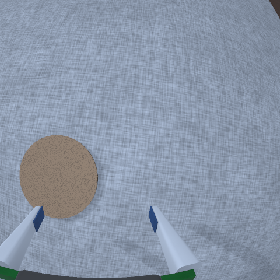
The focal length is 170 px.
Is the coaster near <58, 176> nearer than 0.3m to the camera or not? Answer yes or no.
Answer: Yes.
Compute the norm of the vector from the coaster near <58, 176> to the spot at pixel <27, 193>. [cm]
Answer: Around 4.6cm.
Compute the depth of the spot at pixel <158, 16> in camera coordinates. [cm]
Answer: Around 22.0cm.
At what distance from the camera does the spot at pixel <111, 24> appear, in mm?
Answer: Around 208mm.
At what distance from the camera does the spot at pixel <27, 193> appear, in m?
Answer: Around 0.159m.
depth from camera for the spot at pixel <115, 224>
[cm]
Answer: Around 17.2cm.
